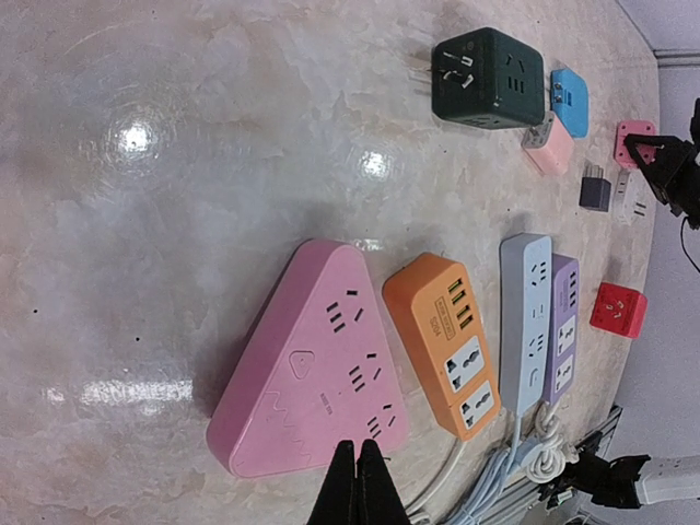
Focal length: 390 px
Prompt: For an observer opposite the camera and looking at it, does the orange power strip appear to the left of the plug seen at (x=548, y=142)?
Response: no

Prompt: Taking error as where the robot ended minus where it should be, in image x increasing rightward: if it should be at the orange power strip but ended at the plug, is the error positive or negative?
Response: positive

